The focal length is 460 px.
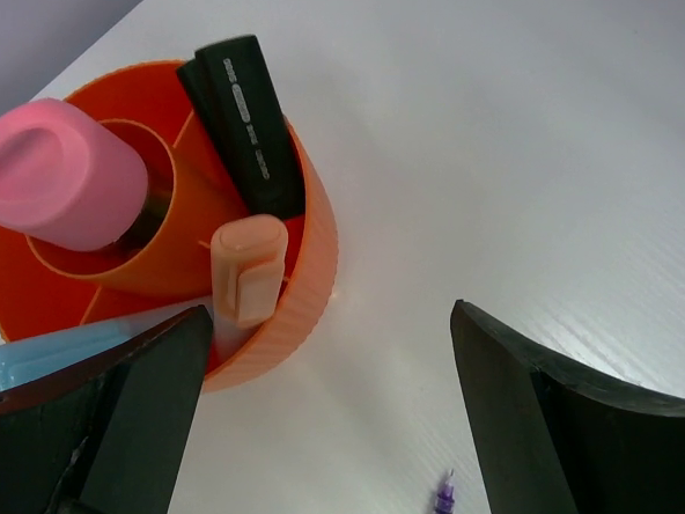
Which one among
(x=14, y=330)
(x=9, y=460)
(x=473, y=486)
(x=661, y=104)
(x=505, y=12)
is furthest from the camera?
(x=505, y=12)

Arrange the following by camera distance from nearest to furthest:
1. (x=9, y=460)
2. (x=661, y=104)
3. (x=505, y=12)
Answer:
(x=9, y=460) → (x=661, y=104) → (x=505, y=12)

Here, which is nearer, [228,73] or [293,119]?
[228,73]

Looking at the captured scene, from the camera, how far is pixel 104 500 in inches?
3.32

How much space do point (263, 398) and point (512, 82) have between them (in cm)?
23.4

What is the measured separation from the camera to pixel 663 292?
0.23 metres

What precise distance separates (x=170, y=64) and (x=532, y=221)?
0.651ft

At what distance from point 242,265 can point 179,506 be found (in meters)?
0.18

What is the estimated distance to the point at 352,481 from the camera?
0.24 m

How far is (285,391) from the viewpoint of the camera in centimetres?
25.3

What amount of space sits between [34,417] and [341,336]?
19.4cm

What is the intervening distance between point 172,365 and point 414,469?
0.532 feet

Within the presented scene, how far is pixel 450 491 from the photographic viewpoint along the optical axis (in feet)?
0.74

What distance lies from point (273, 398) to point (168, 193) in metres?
0.14

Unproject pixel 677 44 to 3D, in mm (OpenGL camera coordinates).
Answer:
(193, 123, -259)

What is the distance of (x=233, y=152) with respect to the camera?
0.18m

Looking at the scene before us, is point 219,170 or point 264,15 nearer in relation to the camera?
point 219,170

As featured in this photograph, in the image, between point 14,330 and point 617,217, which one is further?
point 617,217

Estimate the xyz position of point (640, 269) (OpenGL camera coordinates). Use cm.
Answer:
(15.5, -0.6, -23.4)

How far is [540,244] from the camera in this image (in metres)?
0.25

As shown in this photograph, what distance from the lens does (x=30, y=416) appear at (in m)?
0.07

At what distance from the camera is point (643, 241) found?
237 mm

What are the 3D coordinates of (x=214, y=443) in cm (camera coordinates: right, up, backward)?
(-7.1, -10.4, -25.3)
